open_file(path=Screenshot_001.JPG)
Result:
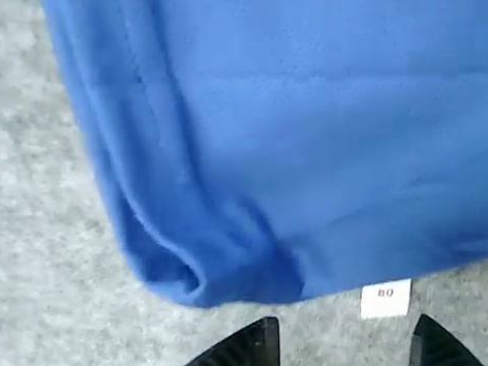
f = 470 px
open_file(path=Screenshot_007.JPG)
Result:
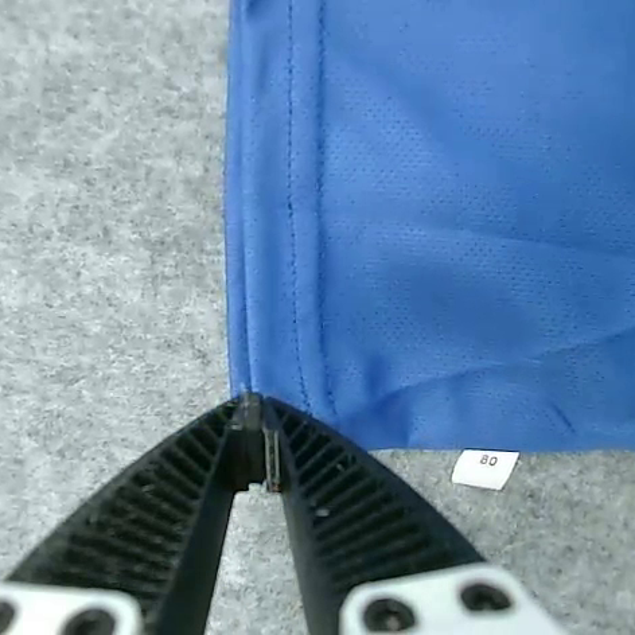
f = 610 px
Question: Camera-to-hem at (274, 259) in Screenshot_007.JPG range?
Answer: 14.3 cm

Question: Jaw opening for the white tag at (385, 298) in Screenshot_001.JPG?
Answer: 1.5 cm

